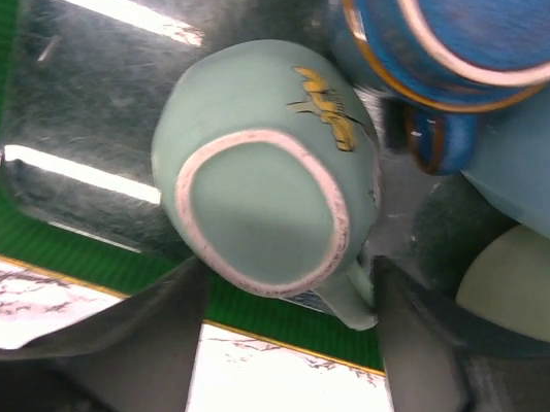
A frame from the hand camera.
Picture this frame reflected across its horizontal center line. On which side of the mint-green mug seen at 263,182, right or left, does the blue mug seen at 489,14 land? right
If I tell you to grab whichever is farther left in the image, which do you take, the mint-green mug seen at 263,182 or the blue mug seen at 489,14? the mint-green mug
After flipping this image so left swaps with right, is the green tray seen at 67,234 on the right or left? right
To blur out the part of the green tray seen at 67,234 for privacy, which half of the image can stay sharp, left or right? right
